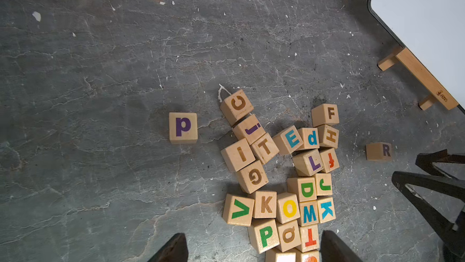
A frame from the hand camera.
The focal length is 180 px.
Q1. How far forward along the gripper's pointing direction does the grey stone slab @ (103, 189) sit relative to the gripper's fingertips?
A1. 8.6 centimeters

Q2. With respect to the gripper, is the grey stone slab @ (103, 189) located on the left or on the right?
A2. left

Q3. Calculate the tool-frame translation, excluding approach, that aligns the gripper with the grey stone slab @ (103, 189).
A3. left: 16.0 centimeters, down: 3.8 centimeters

